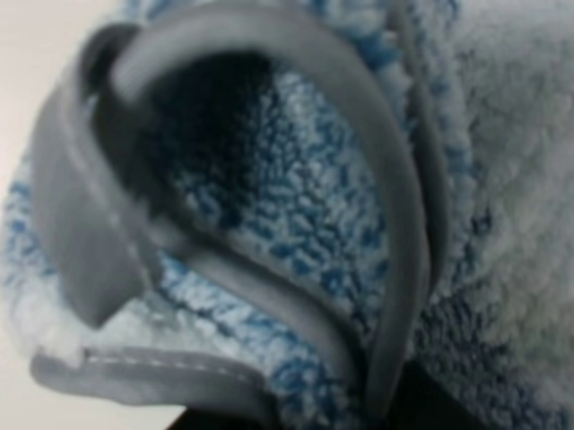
- Camera distance of point (94, 417)?
A: 65 cm
B: 32 cm
C: 15 cm
D: 135 cm
- C
- how far is point (16, 378) from point (21, 44) in real life
A: 4 cm
B: 9 cm
- B
- Determine whether point (16, 378) is positioned at a distance of less than 30 cm from the camera.
A: No
B: Yes
- B
- Compute the norm of the vector from point (36, 17) to point (94, 417).
A: 21 cm
B: 41 cm
C: 6 cm
D: 11 cm
- D
- How far from the camera would you say point (21, 44) is?
A: 14 cm
B: 8 cm
- A
- What is the true 3D distance from point (47, 34) to point (36, 75), in cm? Round it.
- 1 cm
- Camera distance of point (56, 22)?
A: 26 cm
B: 14 cm
- B
